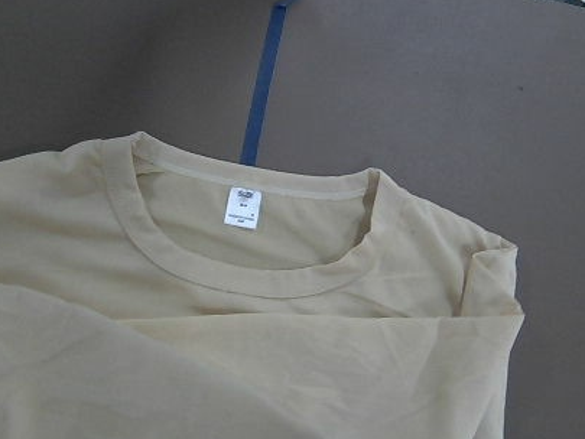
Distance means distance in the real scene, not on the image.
The segment joining pixel 504,332 and pixel 227,91 has a length of 0.237 m.
The direct distance between pixel 490,254 and pixel 581,407 works out to 0.116 m.
Pixel 227,91 appears at a camera distance of 0.448 m.
A straight line from pixel 425,353 to pixel 383,6 would be 0.245 m long.
